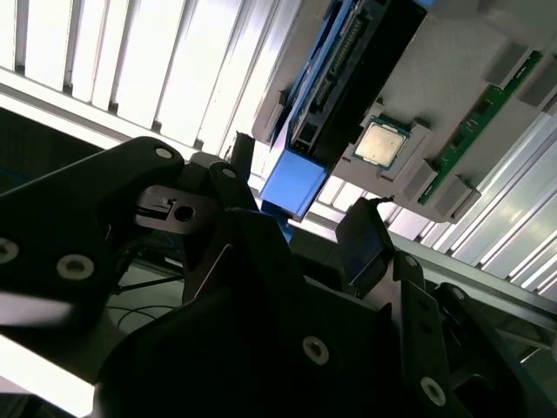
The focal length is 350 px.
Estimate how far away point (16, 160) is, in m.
1.27
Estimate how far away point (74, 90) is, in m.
0.29
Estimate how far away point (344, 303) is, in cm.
8.7
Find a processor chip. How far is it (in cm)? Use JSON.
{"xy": [381, 141], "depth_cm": 28.0}
